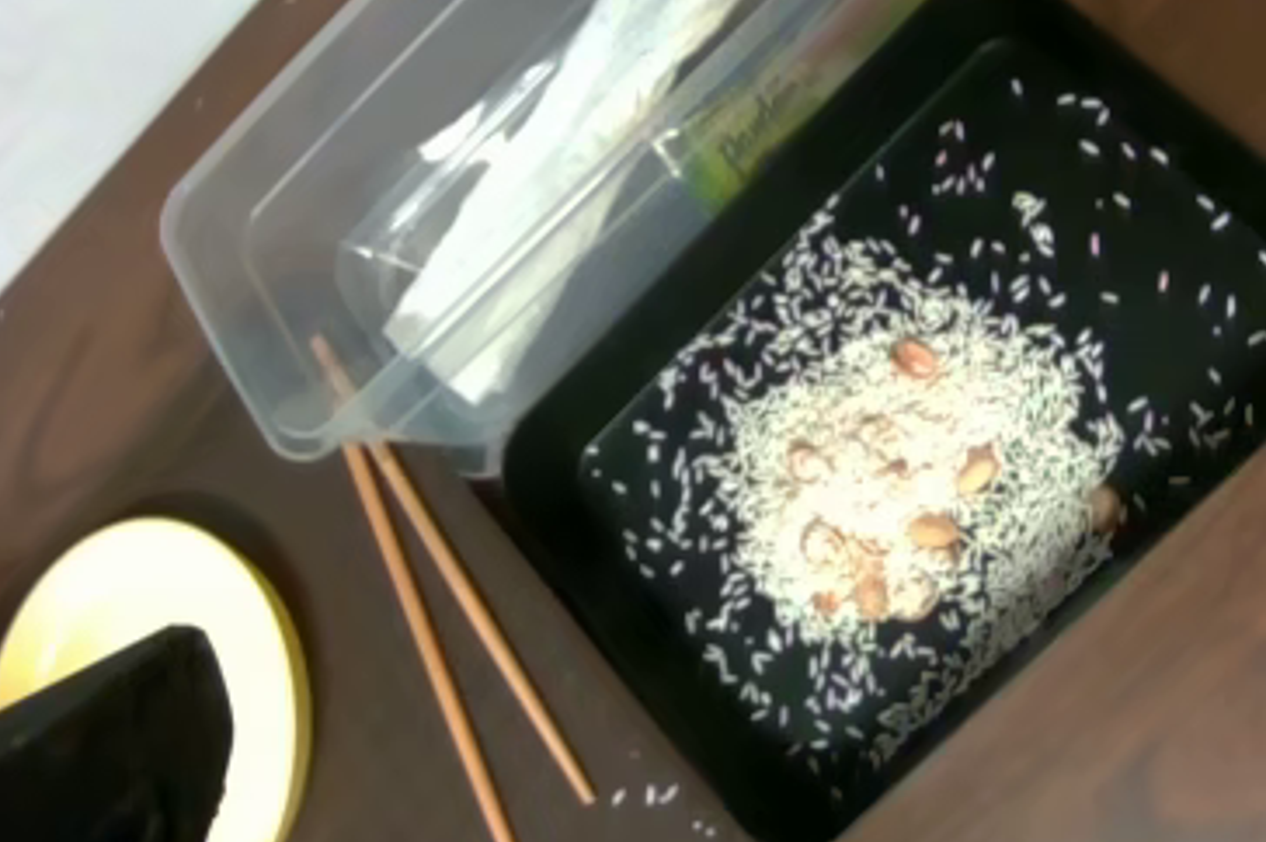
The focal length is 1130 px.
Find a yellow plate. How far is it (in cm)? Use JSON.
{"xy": [147, 572], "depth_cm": 51.4}
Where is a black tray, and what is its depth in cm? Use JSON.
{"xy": [1222, 255], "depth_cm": 38.4}
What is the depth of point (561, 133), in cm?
47.9
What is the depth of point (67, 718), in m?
0.076
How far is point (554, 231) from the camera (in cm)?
39.1
